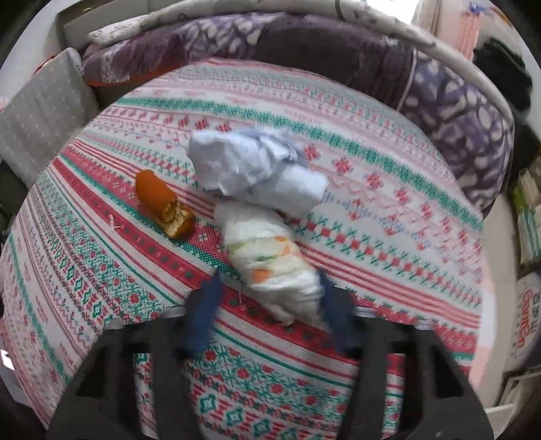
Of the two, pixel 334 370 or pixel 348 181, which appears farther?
pixel 348 181

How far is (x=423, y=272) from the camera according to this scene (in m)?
0.122

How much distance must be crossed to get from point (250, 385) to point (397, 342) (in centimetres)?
8.5

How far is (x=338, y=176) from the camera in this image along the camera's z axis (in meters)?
0.155

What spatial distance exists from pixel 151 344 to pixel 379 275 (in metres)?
0.134

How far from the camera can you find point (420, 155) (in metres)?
0.185

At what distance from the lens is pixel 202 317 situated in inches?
3.04

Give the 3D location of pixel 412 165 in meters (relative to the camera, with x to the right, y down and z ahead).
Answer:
(0.143, -0.056, 0.170)

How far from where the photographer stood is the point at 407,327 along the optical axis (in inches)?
2.64

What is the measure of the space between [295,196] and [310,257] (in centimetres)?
4.5

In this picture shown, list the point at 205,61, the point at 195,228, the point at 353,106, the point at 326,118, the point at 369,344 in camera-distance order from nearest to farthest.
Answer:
the point at 369,344
the point at 195,228
the point at 326,118
the point at 353,106
the point at 205,61

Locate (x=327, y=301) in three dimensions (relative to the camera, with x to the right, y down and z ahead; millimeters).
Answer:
(26, 38, 90)

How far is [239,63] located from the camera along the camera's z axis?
29.0 centimetres

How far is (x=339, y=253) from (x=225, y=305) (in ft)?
0.262

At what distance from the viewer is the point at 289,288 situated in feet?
0.319

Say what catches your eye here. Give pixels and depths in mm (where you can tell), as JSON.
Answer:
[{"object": "printed cardboard box", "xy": [527, 328]}, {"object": "bedspread", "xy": [372, 237], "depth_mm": 135}, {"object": "pale blue crumpled paper", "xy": [254, 166], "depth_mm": 106}, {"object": "orange wrapper", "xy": [162, 203], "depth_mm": 133}]

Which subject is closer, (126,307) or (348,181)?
(126,307)

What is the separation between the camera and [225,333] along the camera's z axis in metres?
0.109
